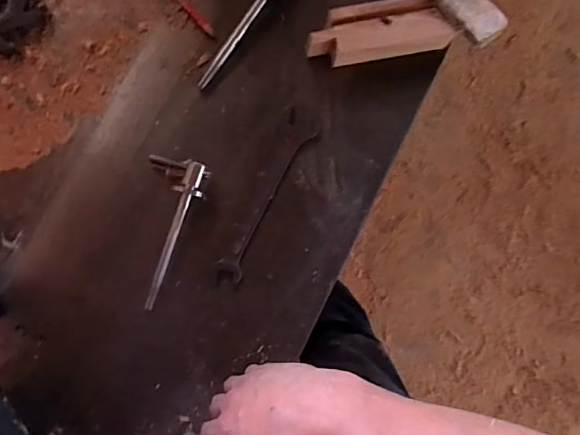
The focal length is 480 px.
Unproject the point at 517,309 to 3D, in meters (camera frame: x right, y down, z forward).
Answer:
(0.618, 0.257, 1.372)

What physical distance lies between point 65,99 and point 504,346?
4.248 ft

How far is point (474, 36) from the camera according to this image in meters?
0.514

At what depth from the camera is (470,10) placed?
0.513 meters

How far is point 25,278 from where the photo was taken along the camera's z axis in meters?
0.513

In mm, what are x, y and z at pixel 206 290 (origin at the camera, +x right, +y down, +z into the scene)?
(-94, 82, 524)

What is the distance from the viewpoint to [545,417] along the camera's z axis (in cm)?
133.4

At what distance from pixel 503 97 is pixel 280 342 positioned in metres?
1.149

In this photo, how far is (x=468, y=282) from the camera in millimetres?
1376

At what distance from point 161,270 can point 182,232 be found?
4.9cm

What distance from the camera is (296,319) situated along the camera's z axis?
0.536m

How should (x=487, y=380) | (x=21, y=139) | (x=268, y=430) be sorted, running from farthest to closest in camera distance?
1. (x=487, y=380)
2. (x=21, y=139)
3. (x=268, y=430)

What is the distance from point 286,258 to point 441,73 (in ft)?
3.328

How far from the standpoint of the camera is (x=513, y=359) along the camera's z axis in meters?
1.369

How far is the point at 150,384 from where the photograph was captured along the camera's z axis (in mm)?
511

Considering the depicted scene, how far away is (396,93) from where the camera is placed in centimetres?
56.6

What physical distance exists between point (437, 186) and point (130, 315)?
1054mm

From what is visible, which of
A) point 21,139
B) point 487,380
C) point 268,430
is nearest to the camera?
point 268,430

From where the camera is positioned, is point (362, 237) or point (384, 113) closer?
point (384, 113)

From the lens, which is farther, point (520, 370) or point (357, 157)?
point (520, 370)

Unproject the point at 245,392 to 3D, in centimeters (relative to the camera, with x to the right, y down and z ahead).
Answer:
(-3.9, 15.2, 40.1)

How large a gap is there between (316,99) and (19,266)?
1.287 ft

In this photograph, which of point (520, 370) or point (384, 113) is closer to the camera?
point (384, 113)
